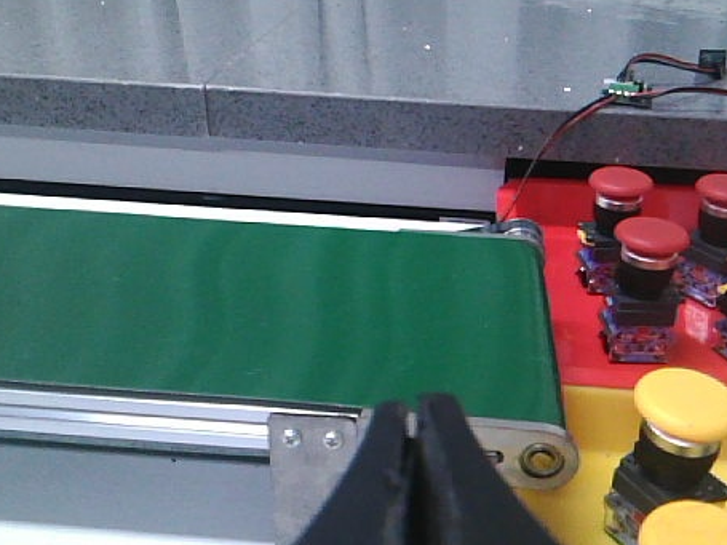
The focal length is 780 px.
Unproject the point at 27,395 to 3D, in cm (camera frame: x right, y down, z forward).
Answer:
(-12.5, 4.6, 30.7)

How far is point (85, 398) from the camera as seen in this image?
304mm

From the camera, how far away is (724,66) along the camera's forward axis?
24.73 inches

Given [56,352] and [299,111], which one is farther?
[299,111]

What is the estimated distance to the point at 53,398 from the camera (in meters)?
0.31

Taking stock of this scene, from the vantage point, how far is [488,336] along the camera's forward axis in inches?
13.27

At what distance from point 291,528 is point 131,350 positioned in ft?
0.31

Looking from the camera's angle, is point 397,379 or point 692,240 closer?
point 397,379

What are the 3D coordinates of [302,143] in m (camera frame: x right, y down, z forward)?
(-0.044, -0.094, 0.572)

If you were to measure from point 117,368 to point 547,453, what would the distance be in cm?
16.8

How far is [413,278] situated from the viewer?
1.238 feet

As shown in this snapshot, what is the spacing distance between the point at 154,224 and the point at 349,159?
0.20m

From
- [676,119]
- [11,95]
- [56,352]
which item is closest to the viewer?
[56,352]

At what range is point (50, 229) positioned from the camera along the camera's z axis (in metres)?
0.42

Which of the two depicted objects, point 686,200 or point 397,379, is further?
point 686,200

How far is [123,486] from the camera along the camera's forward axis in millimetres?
338

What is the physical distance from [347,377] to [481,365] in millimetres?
55

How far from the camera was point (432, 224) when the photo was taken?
0.59 metres

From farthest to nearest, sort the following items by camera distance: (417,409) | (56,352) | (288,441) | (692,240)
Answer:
(692,240), (56,352), (288,441), (417,409)

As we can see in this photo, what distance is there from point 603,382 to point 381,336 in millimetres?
114

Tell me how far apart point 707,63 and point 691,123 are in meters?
0.12

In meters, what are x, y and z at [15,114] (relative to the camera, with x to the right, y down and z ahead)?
(-0.253, -0.116, 0.591)

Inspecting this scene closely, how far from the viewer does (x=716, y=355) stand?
0.44m
